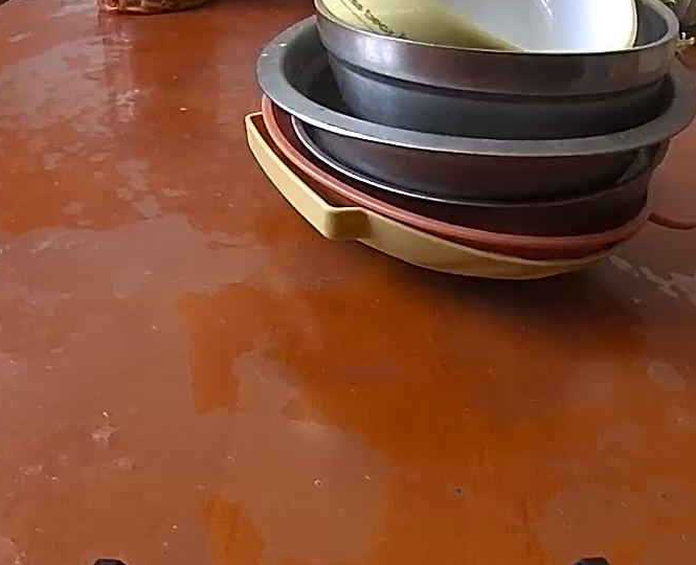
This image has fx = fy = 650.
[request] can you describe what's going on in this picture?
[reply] a stack of bowls and basins sits toward the upper right of a shiny reddish-brown surface. some are metal, and others are different colours. the surface has patchy marks that look like wet spots, and part of another object shows at the top left edge.
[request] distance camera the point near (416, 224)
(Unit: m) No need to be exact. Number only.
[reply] 0.18
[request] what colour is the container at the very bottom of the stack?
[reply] it's a pale yellow.
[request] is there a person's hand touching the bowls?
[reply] no, no hand in view.
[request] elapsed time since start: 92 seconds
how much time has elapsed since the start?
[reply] 92 seconds have elapsed since the start.
